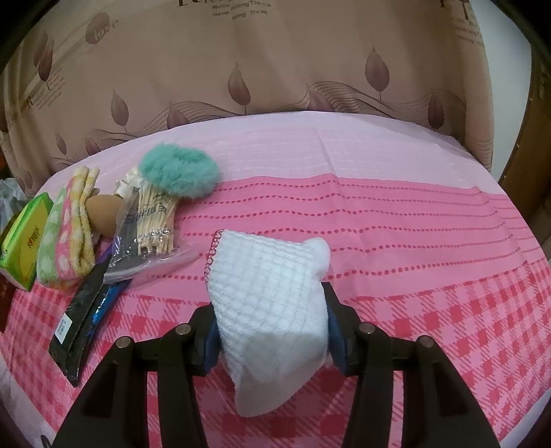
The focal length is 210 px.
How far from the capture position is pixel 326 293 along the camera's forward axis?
103 mm

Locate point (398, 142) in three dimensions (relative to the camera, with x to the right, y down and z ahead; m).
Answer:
(0.196, -0.143, 0.270)

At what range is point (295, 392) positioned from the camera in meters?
0.089

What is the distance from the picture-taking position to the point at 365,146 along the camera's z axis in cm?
25.9

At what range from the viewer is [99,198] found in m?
0.149

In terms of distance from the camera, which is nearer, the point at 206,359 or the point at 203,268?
the point at 206,359

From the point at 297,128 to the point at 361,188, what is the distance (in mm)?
160

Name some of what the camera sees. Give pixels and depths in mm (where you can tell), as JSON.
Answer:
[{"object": "black packet", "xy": [83, 310]}, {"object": "striped green-pink-yellow towel", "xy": [67, 238]}, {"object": "leaf-patterned curtain", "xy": [276, 69], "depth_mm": 281}, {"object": "white waffle-weave cloth", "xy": [270, 293], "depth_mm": 90}, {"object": "teal fluffy puff", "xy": [181, 171], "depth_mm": 170}, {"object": "green tissue box", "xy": [22, 238]}]

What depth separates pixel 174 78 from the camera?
28.4cm

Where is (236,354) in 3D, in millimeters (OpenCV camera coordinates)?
(-16, 52, 80)

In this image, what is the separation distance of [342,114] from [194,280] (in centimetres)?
36.8

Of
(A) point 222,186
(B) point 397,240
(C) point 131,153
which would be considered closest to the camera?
(B) point 397,240

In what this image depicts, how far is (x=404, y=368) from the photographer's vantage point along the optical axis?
61 millimetres

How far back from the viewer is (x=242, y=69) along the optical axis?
11.09 inches

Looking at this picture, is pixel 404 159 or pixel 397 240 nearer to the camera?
pixel 397 240

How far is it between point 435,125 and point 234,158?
435mm

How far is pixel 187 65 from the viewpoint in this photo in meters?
0.268

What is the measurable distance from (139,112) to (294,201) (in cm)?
40.6
